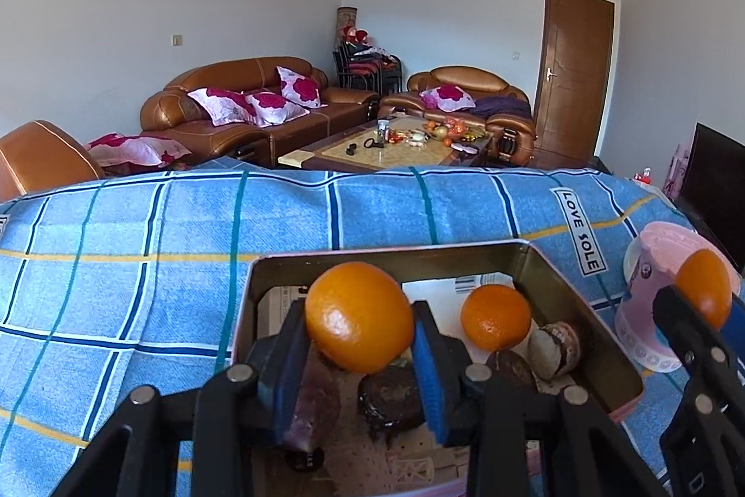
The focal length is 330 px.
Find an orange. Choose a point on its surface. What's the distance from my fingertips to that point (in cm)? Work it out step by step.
Where the fingertips would meet: pixel (358, 312), depth ≈ 13.1 cm
Orange: pixel (358, 309), depth ≈ 10.0 cm
Ahead = object depth − fingertip depth = 10.0 − 13.1 = -3.1 cm
Right of the fingertips ≈ 0.0 cm
Down from the fingertips ≈ -0.9 cm
Straight-line distance = √(ahead² + right² + down²) = √((-3.1)² + 0.0² + (-0.9)²) = 3.2 cm
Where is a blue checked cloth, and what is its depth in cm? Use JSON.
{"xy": [117, 282], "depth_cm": 21.4}
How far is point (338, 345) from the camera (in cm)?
9.9
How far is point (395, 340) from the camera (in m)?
0.099
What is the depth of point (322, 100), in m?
3.056
